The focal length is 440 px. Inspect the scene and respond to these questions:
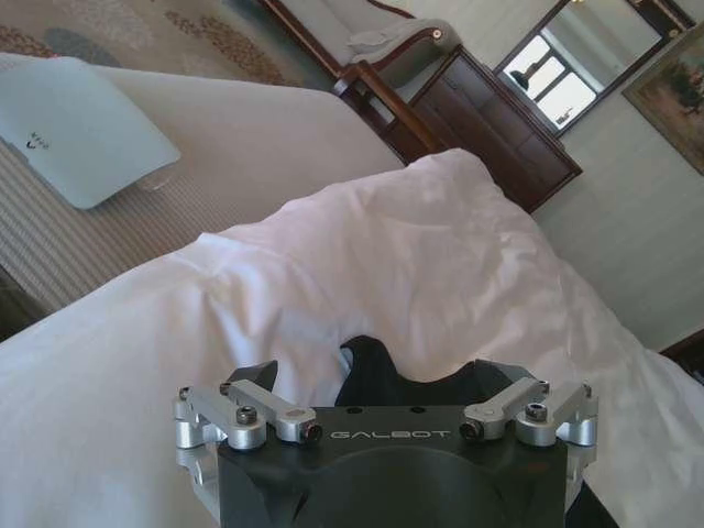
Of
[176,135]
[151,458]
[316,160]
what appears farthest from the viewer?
[316,160]

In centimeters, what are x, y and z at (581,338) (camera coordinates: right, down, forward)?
(49.8, 14.8, 94.7)

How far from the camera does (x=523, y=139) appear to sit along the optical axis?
2.84m

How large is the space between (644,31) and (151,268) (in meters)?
3.58

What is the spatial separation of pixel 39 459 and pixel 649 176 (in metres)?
3.74

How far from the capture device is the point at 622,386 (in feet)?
3.03

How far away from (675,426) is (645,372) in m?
0.25

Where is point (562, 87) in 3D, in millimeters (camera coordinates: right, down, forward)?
(1481, -1304, 3059)

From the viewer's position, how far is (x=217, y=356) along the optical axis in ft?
0.81

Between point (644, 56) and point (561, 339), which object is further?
point (644, 56)

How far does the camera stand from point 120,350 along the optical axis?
8.39 inches

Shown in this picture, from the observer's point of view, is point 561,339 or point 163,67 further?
point 163,67

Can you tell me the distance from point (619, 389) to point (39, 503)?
100.4 centimetres

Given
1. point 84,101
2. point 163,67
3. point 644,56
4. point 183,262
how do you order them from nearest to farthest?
point 183,262 < point 84,101 < point 163,67 < point 644,56

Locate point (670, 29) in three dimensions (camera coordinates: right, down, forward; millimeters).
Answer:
(2017, -1543, 2749)

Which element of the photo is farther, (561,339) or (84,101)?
(561,339)

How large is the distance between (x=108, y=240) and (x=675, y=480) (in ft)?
3.14

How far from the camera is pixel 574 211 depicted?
3.31m

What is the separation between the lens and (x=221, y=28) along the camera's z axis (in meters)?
2.52

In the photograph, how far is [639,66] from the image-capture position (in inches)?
112.97

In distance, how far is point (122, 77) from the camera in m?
0.72

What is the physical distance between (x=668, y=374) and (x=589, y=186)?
85.39 inches

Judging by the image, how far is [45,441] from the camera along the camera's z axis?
167mm
